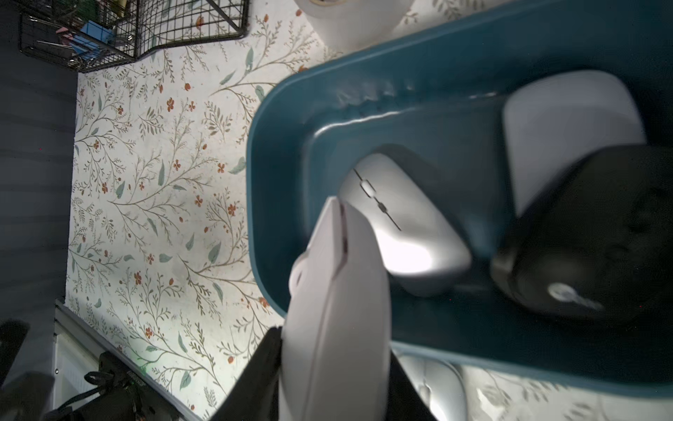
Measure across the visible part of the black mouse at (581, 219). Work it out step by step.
True size ≈ 7.6 cm
Endpoints: (581, 160), (581, 321)
Size in the image = 321 − 160 = 161 px
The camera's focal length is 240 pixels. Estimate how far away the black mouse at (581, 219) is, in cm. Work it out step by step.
Depth = focal length × true size ÷ size in the image = 240 × 7.6 ÷ 161 = 11.3 cm
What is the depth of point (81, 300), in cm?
44.2
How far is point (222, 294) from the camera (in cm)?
28.6
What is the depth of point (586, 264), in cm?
11.0
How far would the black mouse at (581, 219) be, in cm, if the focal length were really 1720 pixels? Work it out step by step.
Depth = focal length × true size ÷ size in the image = 1720 × 7.6 ÷ 161 = 81.2 cm
